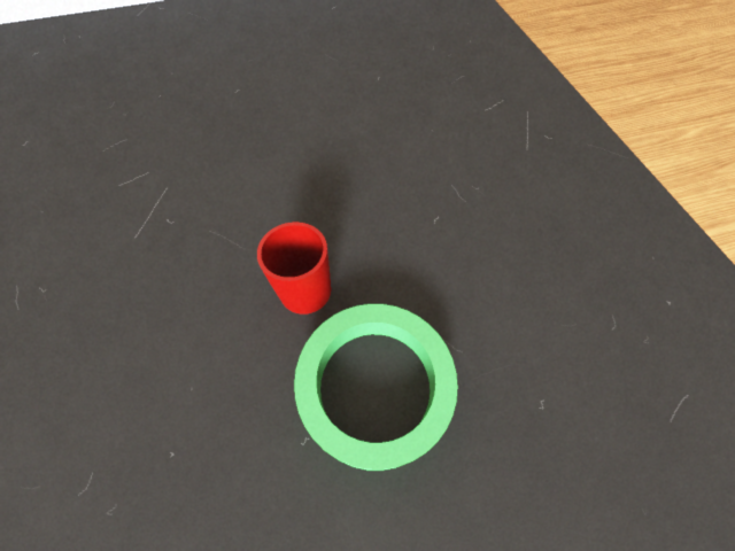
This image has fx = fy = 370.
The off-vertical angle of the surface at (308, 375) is 90 degrees.
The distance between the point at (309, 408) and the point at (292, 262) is 112 mm.
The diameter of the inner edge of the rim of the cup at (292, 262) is 40 mm.
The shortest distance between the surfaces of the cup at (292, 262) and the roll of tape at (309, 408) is 19 mm.
